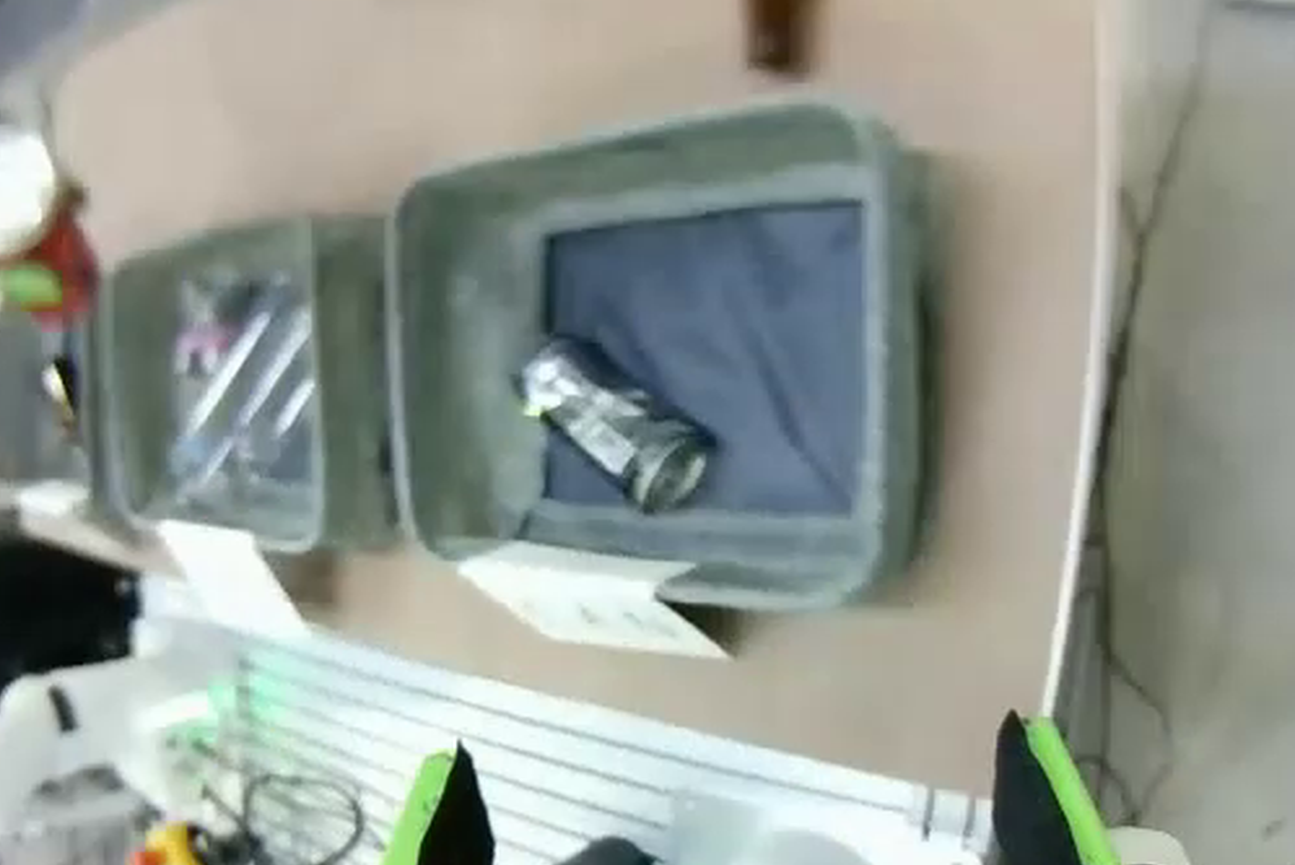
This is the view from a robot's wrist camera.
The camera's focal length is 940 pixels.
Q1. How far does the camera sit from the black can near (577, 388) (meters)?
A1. 0.524 m.

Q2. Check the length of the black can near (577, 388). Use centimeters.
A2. Estimated 12.1 cm.

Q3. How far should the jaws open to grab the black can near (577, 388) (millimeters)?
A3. The black can near (577, 388): about 48 mm.

